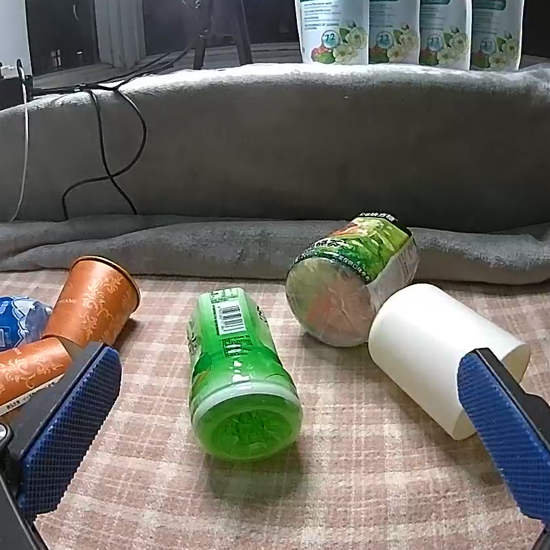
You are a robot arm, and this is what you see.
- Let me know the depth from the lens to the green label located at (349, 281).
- 27.7 centimetres
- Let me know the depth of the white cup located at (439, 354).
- 21.7 centimetres
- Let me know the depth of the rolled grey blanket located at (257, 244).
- 39.2 centimetres
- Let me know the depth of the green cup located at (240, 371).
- 21.3 centimetres
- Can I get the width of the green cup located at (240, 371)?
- 5.5 centimetres
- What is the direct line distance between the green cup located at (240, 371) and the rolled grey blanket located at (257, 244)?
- 19.0 centimetres
